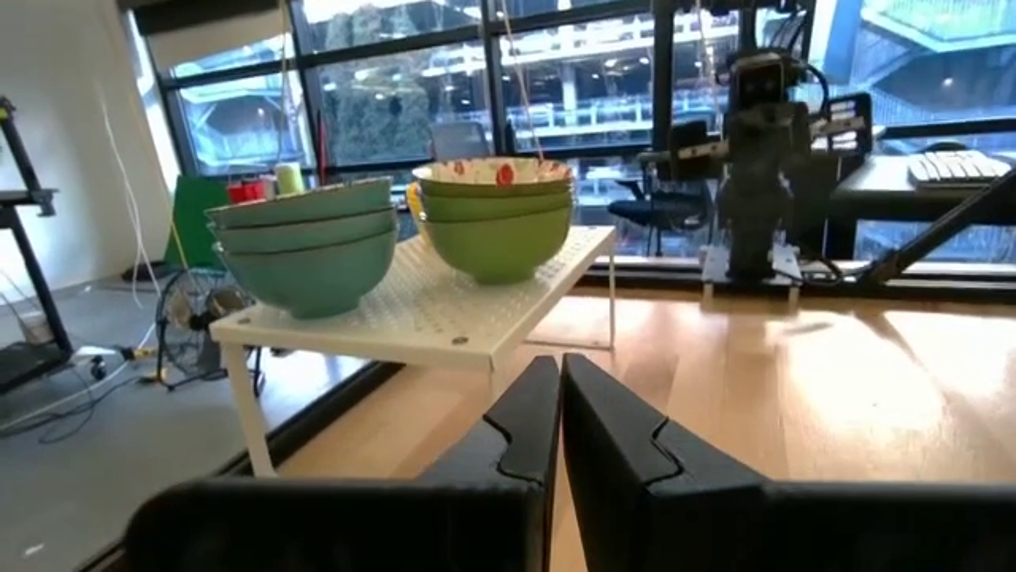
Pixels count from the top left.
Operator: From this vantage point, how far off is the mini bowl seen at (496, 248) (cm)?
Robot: around 36.1 cm
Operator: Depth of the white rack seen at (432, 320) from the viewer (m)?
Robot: around 0.333 m
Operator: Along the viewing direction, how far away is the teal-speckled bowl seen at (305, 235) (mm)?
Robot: around 302 mm
